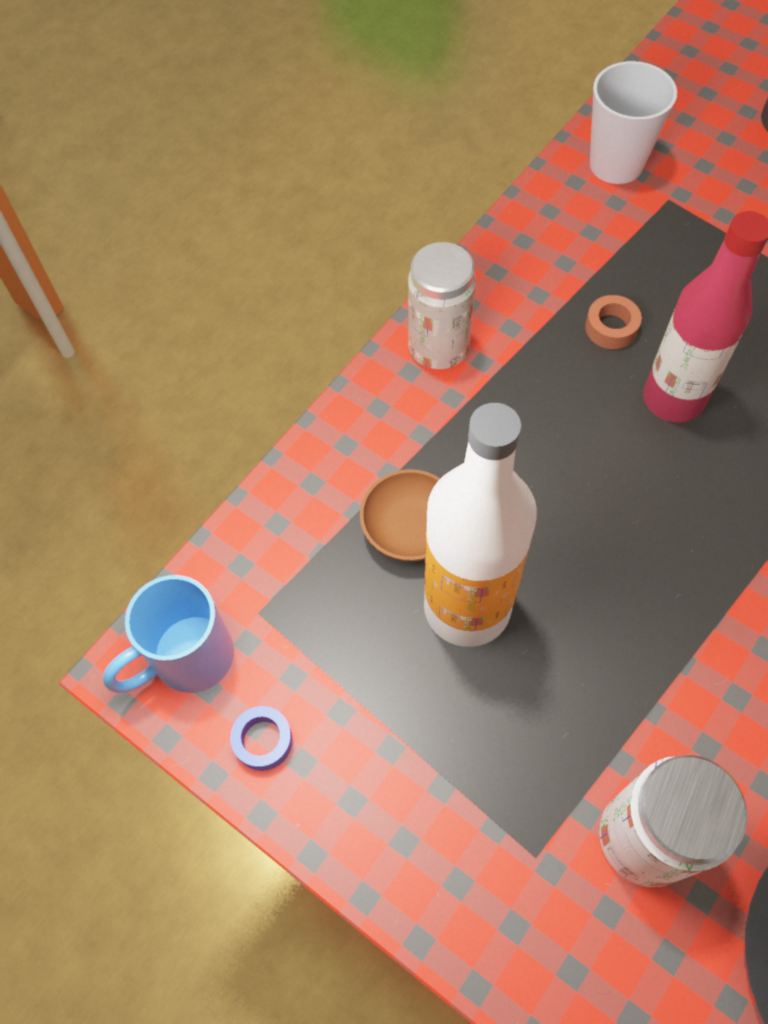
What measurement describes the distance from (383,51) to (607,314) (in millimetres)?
1813

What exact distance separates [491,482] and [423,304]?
12.22 inches

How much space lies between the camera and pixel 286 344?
6.787 ft

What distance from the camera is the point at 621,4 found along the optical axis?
2.527m

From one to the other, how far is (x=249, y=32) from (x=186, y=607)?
2176mm

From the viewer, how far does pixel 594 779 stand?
30.18 inches

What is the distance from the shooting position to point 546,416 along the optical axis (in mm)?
917

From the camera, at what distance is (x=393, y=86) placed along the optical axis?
2.412 metres

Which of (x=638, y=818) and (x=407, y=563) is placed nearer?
(x=638, y=818)

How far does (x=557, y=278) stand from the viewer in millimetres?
992

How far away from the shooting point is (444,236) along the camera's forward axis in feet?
7.190

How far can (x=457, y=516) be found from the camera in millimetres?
635

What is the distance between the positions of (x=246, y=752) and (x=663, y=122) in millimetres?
742

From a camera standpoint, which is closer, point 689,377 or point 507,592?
point 507,592

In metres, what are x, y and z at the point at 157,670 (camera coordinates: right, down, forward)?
(-0.180, 0.126, 0.762)

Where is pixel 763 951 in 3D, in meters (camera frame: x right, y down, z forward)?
(0.277, 0.320, 0.698)

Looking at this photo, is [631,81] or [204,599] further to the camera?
[631,81]
